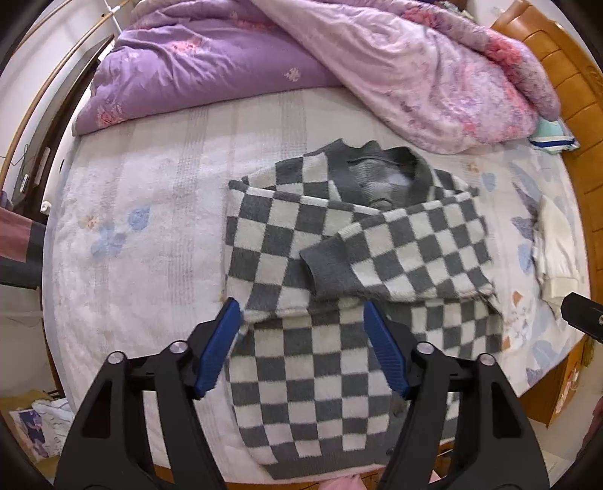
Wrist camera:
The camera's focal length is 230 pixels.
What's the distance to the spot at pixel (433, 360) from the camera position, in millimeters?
Around 69 millimeters.
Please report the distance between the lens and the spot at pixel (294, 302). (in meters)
Around 0.350 meters.
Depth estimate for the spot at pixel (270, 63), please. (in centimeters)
Around 39.7 centimeters.
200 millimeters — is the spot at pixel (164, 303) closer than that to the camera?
No.
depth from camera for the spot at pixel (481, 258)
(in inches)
Around 14.9 inches.
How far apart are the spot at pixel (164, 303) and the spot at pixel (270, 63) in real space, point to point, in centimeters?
Around 54.1 centimeters.
